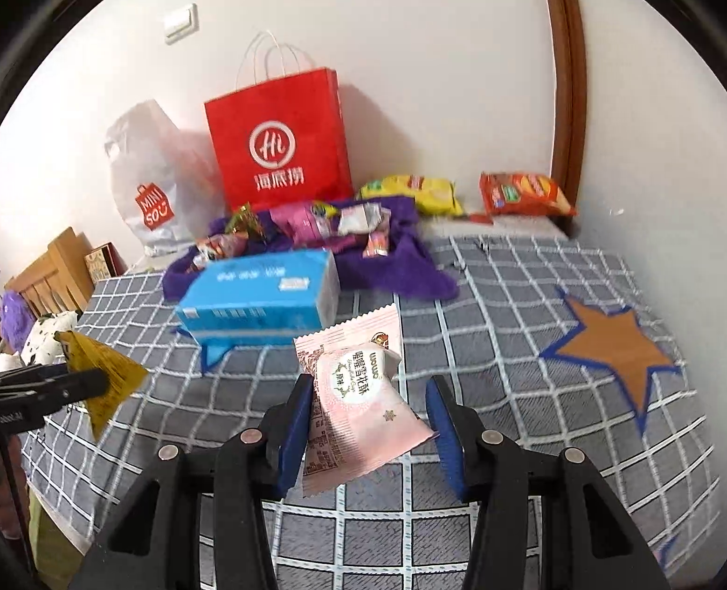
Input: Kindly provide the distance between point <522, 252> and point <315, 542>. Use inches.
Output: 16.6 in.
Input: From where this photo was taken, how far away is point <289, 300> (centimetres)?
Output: 24.9 cm.
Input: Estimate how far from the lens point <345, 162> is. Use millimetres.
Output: 520 mm.
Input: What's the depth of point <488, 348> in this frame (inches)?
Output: 9.8 in.
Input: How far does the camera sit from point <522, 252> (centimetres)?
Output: 37.2 cm.
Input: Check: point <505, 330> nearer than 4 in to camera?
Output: No.
